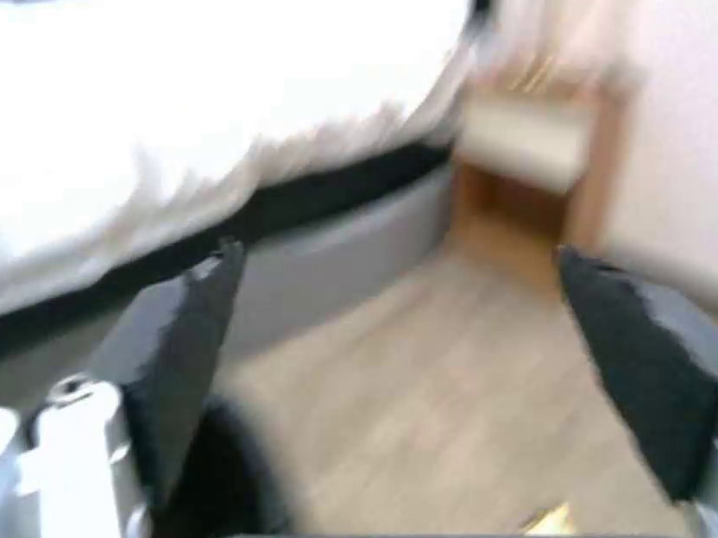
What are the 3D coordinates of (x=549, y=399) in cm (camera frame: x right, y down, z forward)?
(46.9, 24.2, 102.3)

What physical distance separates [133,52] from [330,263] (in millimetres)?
572

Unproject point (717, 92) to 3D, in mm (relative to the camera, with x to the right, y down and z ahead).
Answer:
(956, -353, 1089)

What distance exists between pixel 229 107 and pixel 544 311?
105.2 centimetres

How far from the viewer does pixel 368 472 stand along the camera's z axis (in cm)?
83.6

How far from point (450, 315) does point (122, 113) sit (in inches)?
37.30

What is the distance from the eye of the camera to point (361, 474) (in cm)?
82.8

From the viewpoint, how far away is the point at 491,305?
1.343 metres

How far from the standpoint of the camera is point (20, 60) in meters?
0.641

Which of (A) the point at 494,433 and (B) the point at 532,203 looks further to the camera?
(B) the point at 532,203

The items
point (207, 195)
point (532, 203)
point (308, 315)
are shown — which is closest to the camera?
point (207, 195)

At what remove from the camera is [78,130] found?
25.64 inches

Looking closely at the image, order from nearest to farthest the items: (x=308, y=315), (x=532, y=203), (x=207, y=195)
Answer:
(x=207, y=195) < (x=308, y=315) < (x=532, y=203)

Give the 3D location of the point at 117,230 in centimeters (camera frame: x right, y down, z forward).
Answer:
(-40.4, -4.8, 71.0)

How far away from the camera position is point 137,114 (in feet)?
2.319

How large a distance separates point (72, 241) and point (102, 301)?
0.137m

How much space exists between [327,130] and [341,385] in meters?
0.463

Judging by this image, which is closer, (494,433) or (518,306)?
(494,433)

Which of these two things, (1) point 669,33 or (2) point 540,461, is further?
(1) point 669,33

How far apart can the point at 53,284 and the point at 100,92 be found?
0.791 feet

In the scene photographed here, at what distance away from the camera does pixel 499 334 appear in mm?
1228

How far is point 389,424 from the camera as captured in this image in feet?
3.063

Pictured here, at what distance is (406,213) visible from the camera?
1.304 m
